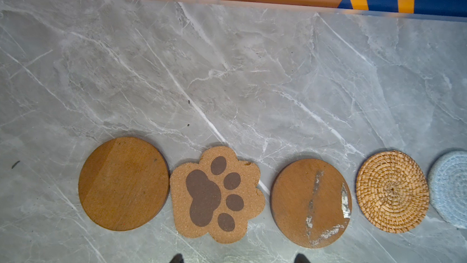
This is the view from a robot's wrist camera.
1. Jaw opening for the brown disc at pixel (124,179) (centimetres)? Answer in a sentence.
Width-wise, the brown disc at pixel (124,179) comes in at 11 cm.
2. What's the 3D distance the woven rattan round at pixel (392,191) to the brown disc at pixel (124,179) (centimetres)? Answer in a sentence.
A string stretched from the woven rattan round at pixel (392,191) to the brown disc at pixel (124,179) would measure 36 cm.
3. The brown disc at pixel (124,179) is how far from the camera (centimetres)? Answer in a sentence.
Looking through the camera, the brown disc at pixel (124,179) is about 24 cm away.
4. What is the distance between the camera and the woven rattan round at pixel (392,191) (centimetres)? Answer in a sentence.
The depth of the woven rattan round at pixel (392,191) is 27 cm.
